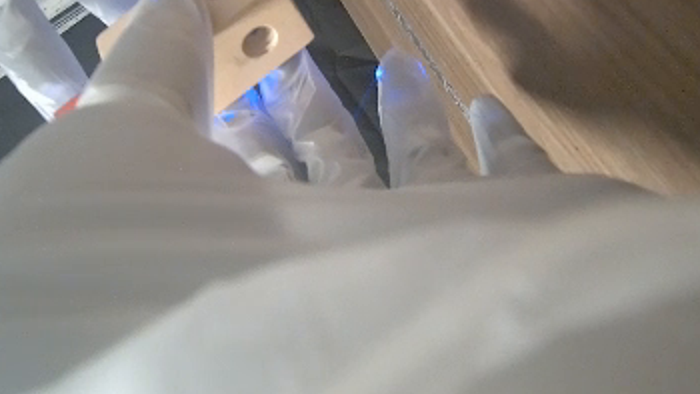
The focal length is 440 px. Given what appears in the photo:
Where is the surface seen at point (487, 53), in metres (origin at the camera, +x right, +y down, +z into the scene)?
(0.064, -0.063, 0.203)

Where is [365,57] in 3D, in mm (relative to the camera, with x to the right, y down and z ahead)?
(22, -192, 641)

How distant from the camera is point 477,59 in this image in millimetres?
223

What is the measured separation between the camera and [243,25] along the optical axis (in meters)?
0.123

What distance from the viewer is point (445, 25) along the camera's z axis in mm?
238

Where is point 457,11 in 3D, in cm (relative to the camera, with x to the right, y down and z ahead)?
(5.2, -8.3, 20.9)

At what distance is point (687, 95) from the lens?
0.330ft

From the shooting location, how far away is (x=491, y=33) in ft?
0.609

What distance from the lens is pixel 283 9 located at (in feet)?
0.405

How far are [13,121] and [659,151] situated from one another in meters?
0.983

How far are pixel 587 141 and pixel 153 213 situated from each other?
15.2 centimetres

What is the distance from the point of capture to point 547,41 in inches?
5.75

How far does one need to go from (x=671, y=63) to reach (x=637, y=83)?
1.6 centimetres

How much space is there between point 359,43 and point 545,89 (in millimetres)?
519

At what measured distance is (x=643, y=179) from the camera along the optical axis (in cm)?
13.9

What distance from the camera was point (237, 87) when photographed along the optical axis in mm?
130
